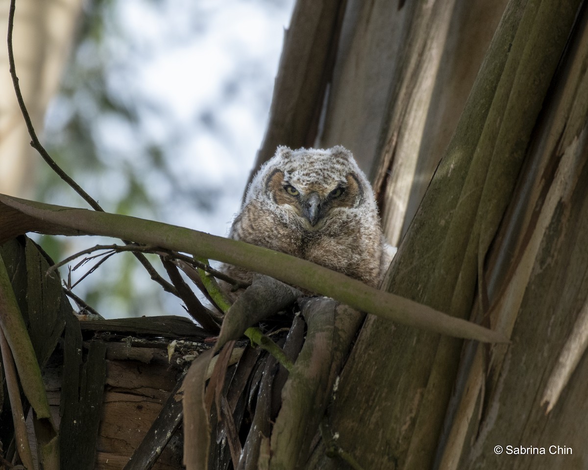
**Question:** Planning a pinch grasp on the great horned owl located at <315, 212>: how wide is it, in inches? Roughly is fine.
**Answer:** 6 inches

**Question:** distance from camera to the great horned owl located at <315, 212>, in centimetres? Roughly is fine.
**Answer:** 96 centimetres

